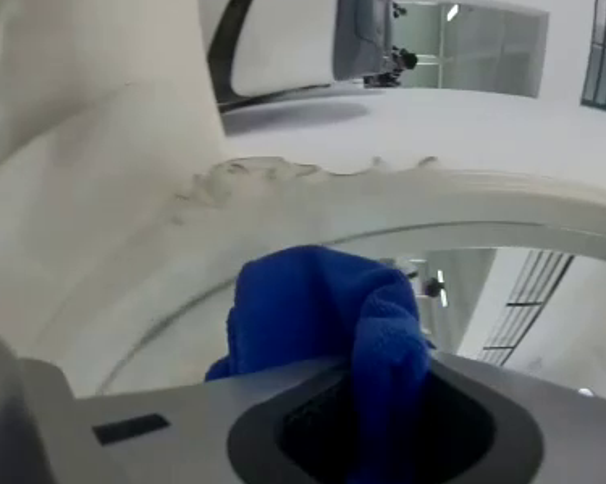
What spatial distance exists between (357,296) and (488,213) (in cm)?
15.5

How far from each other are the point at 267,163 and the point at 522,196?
286 millimetres

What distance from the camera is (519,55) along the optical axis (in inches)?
54.21

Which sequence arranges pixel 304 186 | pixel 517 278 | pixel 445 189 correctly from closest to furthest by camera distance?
pixel 445 189, pixel 304 186, pixel 517 278

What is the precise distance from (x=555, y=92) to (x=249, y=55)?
242.8cm

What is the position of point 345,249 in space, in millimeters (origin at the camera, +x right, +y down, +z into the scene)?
(35, 6, 207)

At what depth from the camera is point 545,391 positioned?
0.043 metres

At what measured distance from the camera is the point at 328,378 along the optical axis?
0.276 ft

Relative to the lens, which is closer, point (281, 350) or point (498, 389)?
point (498, 389)

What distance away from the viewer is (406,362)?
2.96 inches

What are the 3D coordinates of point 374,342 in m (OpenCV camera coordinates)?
(0.024, 0.037, 0.082)

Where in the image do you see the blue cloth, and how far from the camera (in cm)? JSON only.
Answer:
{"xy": [307, 304], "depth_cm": 11.7}

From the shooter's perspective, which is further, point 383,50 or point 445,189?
point 383,50

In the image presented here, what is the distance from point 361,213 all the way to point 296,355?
12.2 centimetres

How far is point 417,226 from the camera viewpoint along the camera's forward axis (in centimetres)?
19.3

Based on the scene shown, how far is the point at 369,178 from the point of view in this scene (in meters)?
0.208

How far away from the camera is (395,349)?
3.06 inches

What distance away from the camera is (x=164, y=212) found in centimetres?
27.5
